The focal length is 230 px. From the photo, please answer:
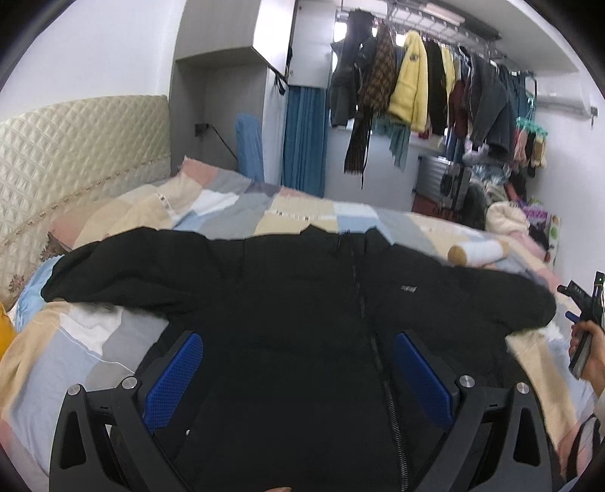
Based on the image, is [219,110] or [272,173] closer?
[219,110]

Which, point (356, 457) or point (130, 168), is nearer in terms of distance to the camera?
point (356, 457)

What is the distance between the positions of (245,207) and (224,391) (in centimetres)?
66.7

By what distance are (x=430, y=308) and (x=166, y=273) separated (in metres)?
0.462

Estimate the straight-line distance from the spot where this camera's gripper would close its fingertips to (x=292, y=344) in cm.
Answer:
16.8

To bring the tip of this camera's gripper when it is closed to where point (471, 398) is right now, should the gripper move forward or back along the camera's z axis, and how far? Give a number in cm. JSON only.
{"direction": "back", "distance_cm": 7.8}

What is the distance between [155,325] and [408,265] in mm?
497

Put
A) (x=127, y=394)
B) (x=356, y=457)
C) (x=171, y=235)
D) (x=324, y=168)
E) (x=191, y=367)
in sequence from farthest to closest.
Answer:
(x=324, y=168) > (x=171, y=235) > (x=356, y=457) > (x=191, y=367) > (x=127, y=394)

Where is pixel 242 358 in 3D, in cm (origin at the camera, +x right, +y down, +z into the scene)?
(-6.8, 11.3, 25.8)

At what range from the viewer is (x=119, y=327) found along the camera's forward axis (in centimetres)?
28.5

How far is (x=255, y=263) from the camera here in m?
0.436

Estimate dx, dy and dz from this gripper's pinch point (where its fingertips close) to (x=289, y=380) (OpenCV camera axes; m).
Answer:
(-0.012, 0.095, 0.106)

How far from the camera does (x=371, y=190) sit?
2293 mm

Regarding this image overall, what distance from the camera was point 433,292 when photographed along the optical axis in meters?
0.398

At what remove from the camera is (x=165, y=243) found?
1.284 feet

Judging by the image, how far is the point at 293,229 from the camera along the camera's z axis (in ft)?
2.201

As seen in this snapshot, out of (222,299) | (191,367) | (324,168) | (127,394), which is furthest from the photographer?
(324,168)

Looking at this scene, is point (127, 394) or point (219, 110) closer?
point (127, 394)

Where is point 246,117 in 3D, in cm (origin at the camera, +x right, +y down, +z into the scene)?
(-26.5, -72.3, 96.9)

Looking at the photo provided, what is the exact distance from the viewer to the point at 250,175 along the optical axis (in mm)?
1150

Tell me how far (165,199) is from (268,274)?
502 millimetres

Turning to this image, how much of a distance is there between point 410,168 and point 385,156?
1.013 feet

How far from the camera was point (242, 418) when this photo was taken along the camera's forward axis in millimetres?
192

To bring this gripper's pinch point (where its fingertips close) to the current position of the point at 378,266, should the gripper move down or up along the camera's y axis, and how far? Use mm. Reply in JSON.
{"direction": "up", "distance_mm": 30}

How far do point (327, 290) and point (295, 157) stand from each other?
193.6cm

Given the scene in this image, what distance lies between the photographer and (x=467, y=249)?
1.750 feet

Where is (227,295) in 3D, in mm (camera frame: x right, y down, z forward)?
(-114, 49, 357)
